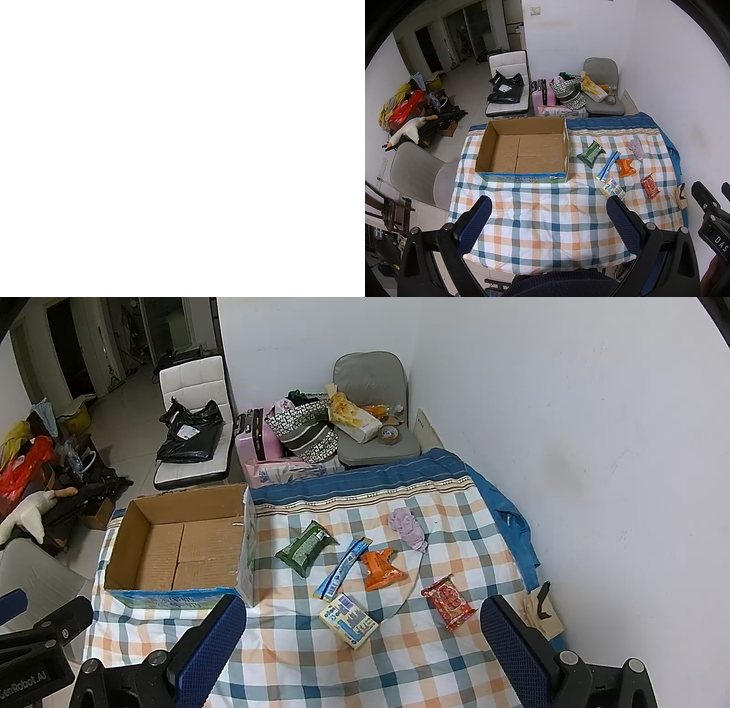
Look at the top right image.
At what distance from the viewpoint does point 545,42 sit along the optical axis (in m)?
1.009

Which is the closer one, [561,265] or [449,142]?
[561,265]

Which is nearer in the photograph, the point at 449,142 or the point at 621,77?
the point at 621,77

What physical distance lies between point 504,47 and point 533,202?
14.026ft

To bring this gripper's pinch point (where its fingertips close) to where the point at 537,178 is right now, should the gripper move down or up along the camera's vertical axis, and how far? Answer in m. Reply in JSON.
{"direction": "down", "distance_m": 0.049}

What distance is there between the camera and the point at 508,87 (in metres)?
1.261

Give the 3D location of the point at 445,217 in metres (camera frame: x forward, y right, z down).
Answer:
(1.059, -1.086, 0.647)

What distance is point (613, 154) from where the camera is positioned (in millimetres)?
583

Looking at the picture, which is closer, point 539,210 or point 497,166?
point 539,210

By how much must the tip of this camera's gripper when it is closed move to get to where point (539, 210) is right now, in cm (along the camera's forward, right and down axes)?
(35.7, -3.7, 16.7)

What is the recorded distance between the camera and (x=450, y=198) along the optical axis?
798mm

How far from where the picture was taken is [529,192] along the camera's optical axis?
1.696 feet

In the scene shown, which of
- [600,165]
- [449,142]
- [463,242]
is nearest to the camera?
[463,242]

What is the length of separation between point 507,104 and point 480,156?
89.6cm

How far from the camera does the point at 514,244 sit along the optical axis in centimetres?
41.4

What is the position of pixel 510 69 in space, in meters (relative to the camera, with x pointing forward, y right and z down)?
(1.214, -0.398, -0.885)

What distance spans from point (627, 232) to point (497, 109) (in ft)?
4.458

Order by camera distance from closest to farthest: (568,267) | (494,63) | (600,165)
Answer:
(568,267) → (600,165) → (494,63)

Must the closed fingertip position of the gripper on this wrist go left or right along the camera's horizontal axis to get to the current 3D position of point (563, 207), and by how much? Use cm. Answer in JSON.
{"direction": "right", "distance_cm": 5.6}

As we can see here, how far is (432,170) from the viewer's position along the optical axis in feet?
2.780

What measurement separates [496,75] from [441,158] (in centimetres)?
128.0

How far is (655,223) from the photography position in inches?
17.19

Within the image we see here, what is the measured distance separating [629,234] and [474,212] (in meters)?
0.111

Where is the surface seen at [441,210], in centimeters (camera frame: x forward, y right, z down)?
(109.2, -114.7, 59.3)

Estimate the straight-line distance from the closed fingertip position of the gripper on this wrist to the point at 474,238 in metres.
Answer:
0.079

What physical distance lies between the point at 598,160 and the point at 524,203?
14.07 inches

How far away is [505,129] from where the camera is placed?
0.634 meters
